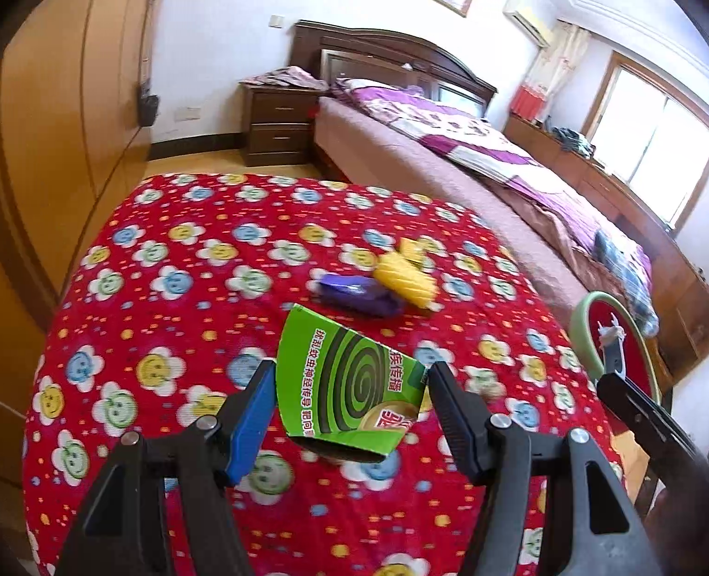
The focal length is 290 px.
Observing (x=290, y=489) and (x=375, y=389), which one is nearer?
(x=375, y=389)

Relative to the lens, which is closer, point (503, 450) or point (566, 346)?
point (503, 450)

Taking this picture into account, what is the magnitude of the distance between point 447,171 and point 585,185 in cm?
236.9

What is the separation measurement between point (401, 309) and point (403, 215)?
0.194 m

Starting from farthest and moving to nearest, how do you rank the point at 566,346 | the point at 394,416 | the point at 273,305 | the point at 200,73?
the point at 200,73
the point at 566,346
the point at 273,305
the point at 394,416

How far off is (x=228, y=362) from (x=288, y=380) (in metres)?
0.106

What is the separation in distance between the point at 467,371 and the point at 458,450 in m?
0.167

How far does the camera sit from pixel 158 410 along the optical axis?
14.5 cm

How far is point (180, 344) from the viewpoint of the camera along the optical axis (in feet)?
0.601

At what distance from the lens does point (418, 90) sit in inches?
71.27

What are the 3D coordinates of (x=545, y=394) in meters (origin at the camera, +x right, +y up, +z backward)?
(0.190, -0.105, -0.224)

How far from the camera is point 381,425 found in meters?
0.101

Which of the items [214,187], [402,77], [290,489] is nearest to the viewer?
[290,489]

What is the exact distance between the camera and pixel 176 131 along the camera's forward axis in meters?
1.399

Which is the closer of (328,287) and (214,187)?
(328,287)

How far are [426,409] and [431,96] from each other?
2.492m

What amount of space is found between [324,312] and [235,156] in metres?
1.822

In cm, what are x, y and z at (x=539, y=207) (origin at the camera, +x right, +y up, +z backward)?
(60.4, 26.7, -76.9)

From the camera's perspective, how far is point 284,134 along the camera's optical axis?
4.951ft

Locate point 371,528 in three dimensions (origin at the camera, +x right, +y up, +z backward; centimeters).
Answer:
(1.0, -14.6, -12.8)

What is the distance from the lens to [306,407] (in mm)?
100

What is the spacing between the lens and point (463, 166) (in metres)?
1.063

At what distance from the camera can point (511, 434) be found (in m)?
0.065
